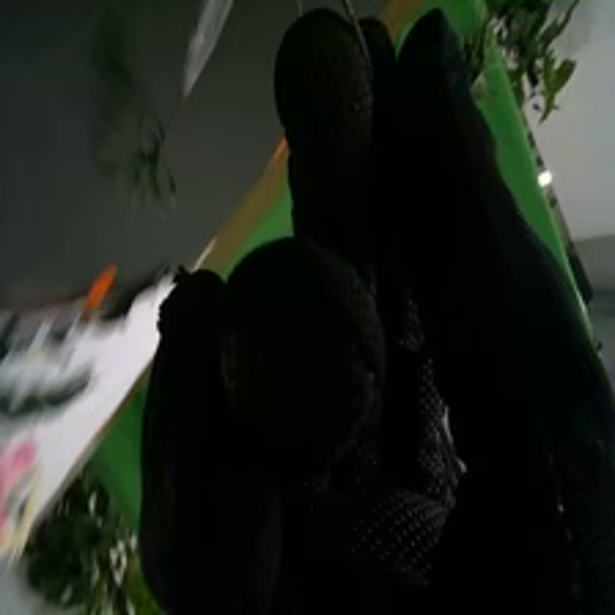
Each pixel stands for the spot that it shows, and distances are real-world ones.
The distance separating the spot at column 270, row 48 and the spot at column 116, row 572 is roughly 3.0 meters.
The 3D distance between the spot at column 75, row 550 and the spot at column 267, row 111 comes to 3.1 meters.
The photo places the spot at column 75, row 550 at a depth of 2.4 meters.
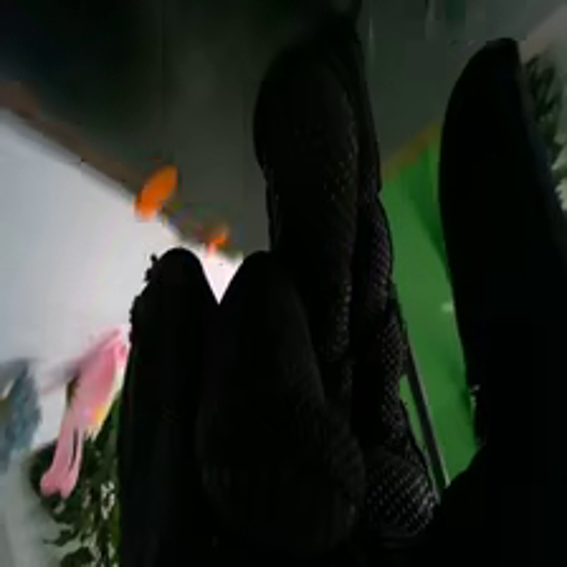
The 3D distance between the spot at column 117, row 77 and the spot at column 79, row 499 comes to 3.1 meters.
The photo places the spot at column 79, row 499 at a depth of 2.4 meters.
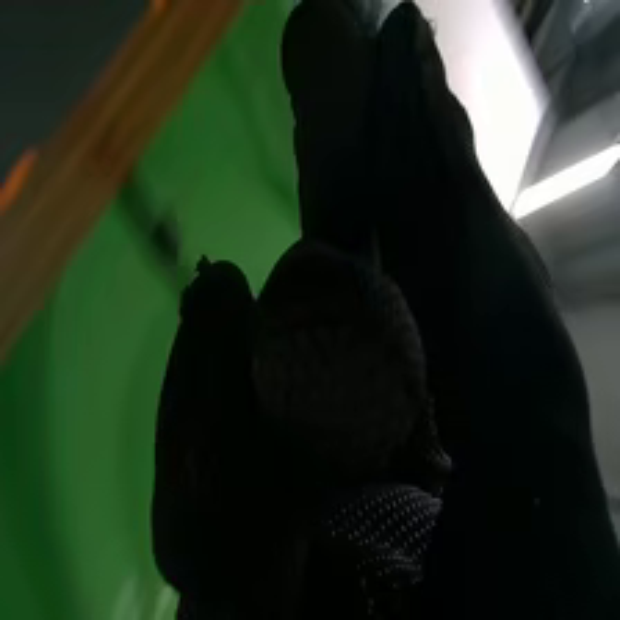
The 3D distance between the spot at column 45, row 29 and the spot at column 203, row 34 comes to 0.2 meters.
The photo places the spot at column 112, row 131 at a depth of 0.3 meters.
